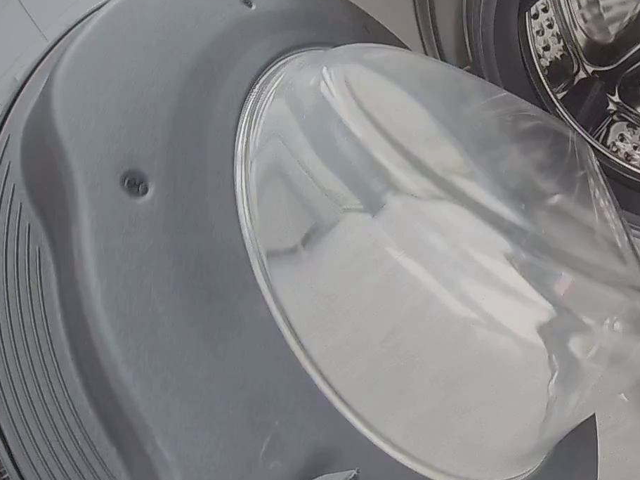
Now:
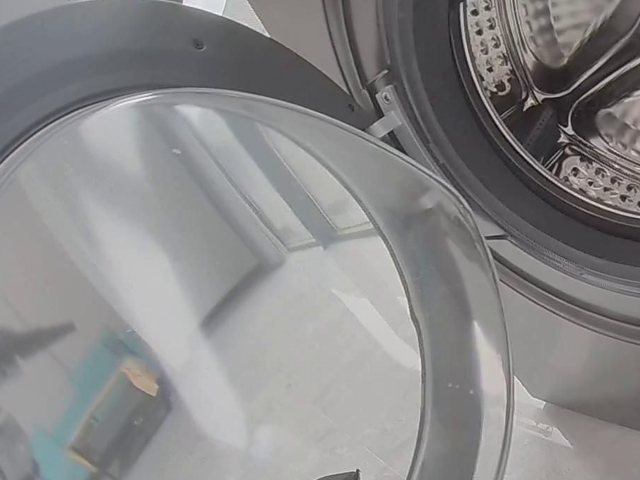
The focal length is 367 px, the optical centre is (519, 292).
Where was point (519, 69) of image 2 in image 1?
[571, 47]
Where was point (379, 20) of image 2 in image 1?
[466, 33]
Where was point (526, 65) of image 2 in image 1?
[578, 43]
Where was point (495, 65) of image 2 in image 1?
[550, 43]
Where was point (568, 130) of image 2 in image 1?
[616, 99]
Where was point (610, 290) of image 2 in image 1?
out of view
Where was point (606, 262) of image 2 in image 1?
out of view
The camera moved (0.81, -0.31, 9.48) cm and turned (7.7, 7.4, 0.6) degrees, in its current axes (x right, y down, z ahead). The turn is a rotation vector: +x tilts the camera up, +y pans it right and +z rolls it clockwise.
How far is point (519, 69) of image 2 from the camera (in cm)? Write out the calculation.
Match in image 1: (571, 47)
Lens distortion: too large to triangulate
Estimated depth ≈ 49.7 cm
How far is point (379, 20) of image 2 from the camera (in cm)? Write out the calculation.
Match in image 1: (466, 33)
Lens distortion: too large to triangulate
Estimated depth ≈ 20.3 cm
